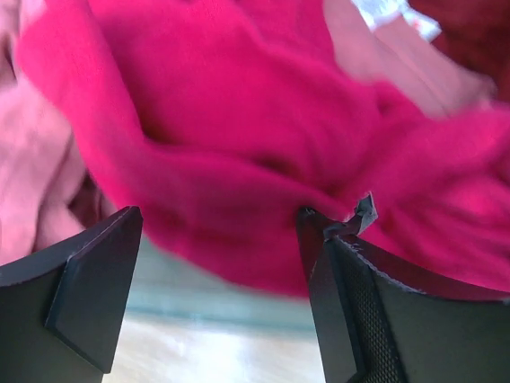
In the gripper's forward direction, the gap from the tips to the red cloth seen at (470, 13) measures 10.8 centimetres.
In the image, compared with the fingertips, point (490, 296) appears lower.
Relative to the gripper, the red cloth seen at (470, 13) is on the right.
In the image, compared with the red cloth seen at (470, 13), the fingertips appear lower.
